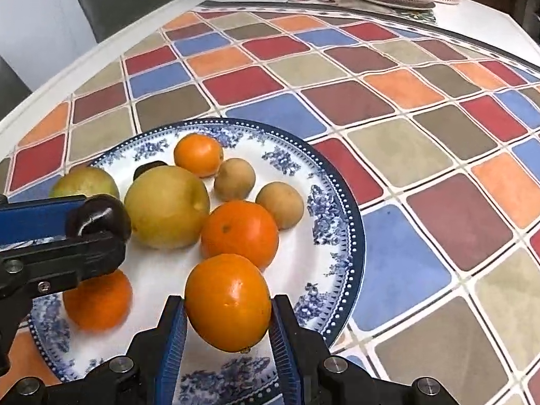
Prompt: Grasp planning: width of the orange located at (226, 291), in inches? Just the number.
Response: 1.2

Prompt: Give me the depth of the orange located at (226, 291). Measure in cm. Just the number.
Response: 10.6

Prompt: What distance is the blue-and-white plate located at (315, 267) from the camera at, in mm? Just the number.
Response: 164

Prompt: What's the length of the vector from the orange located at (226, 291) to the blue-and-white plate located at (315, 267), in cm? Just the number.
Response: 7.5

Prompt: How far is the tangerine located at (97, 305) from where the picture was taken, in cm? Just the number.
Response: 14.8

